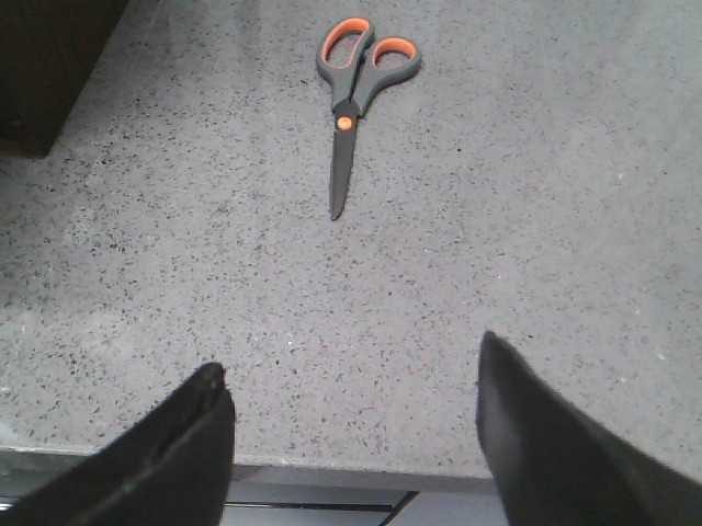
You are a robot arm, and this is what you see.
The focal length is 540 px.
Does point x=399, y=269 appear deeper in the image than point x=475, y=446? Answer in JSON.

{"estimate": true}

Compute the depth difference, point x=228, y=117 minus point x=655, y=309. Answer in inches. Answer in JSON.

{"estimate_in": 2.2}

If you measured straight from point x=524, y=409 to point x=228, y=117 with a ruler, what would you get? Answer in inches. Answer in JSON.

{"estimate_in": 12.8}

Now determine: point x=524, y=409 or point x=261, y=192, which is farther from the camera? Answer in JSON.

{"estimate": "point x=261, y=192"}

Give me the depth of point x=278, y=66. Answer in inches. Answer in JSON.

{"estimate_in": 16.1}

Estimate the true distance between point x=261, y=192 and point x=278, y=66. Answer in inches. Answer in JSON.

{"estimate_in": 4.9}

